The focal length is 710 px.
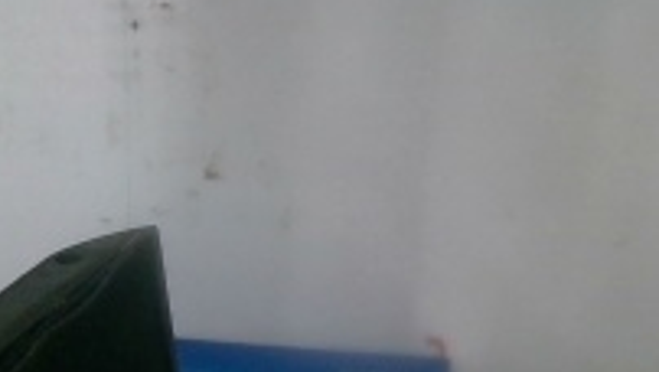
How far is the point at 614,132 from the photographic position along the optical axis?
0.31 m

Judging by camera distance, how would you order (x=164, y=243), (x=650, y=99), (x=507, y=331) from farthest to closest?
(x=164, y=243) > (x=507, y=331) > (x=650, y=99)

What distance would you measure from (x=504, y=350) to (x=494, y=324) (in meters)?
0.01

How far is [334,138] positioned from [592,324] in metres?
0.15

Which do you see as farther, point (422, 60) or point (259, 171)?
point (259, 171)

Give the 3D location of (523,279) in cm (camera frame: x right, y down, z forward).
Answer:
(9.4, 4.5, 33.2)

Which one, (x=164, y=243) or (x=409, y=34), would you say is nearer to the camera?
(x=409, y=34)

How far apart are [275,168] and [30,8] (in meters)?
0.13

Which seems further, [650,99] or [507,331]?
[507,331]

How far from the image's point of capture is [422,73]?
0.33 metres

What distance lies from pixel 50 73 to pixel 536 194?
235mm

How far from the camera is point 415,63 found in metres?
0.33

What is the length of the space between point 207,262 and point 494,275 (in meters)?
0.14

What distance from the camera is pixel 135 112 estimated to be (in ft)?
1.16

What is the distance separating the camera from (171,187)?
35.6 centimetres

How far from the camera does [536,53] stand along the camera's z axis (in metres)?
0.32

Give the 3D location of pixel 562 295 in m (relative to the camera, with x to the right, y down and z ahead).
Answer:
(0.113, 0.053, 0.330)

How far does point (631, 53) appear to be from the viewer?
1.008 ft

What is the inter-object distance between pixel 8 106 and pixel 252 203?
0.406 ft

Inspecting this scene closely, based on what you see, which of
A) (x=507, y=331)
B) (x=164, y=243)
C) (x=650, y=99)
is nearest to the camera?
(x=650, y=99)

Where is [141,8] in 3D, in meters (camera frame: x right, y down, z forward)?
(-0.084, -0.081, 0.344)

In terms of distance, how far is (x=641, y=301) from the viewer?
0.32 meters

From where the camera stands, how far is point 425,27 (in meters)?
0.32
